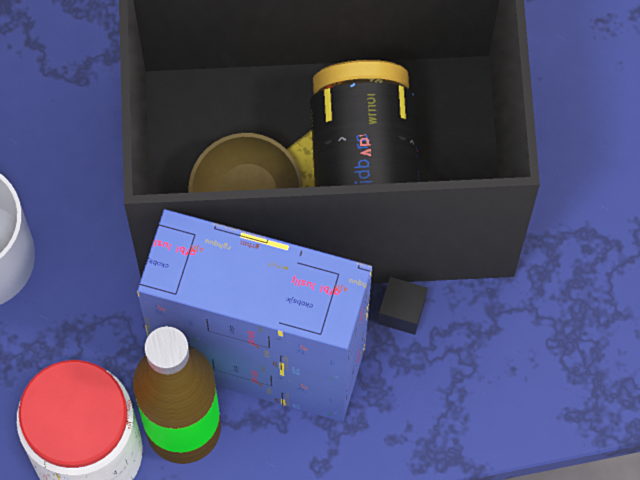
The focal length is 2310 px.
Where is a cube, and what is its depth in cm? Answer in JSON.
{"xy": [402, 305], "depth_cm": 183.6}
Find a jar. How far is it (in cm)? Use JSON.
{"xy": [363, 125], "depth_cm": 179.1}
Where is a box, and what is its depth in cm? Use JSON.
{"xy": [260, 311], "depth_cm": 164.5}
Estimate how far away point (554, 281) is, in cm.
187.6
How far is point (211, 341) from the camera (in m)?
1.721
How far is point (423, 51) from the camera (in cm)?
191.9
